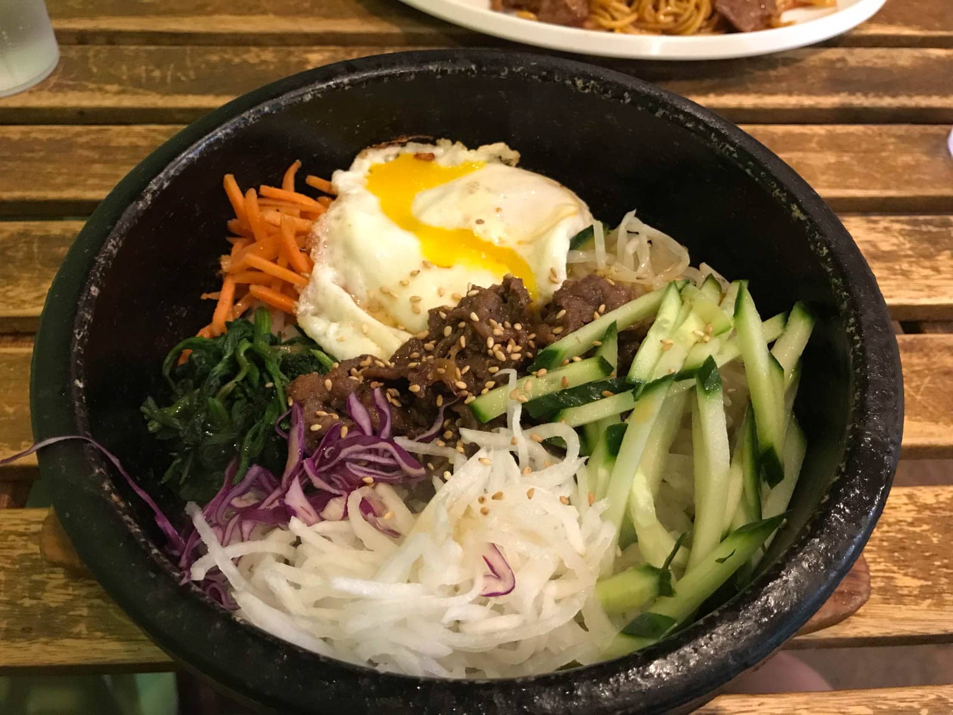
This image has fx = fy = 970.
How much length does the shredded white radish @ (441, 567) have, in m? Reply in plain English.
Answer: Measured end to end, the shredded white radish @ (441, 567) is approximately 0.080 m.
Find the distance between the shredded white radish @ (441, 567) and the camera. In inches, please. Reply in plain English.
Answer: Measured from the camera, the shredded white radish @ (441, 567) is 7.1 in away.
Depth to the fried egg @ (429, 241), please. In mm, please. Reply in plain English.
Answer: The distance between the lens and the fried egg @ (429, 241) is 241 mm.
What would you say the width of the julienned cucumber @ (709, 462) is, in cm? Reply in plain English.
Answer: Edge to edge, the julienned cucumber @ (709, 462) spans 0.7 cm.
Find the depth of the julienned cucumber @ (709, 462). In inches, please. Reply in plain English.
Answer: Along the camera's viewing axis, the julienned cucumber @ (709, 462) is 7.7 in out.
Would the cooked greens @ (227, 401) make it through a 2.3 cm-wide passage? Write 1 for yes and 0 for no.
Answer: 0
